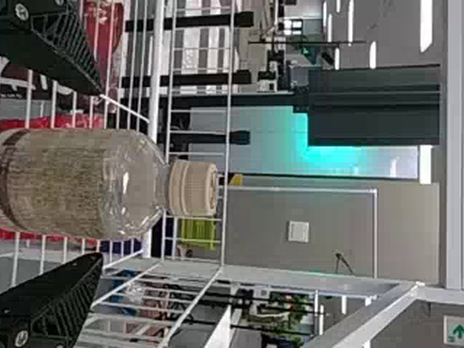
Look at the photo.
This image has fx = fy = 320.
Input: Trading the positions of the ribbed cream cap near (193, 183) and the bottle near (77, 183), which of them, the ribbed cream cap near (193, 183) or the bottle near (77, 183), moves to the right?
Output: the bottle
Input: If someone said the ribbed cream cap near (193, 183) is to the right of the bottle near (77, 183) in this photo, would they be wrong?
Output: no
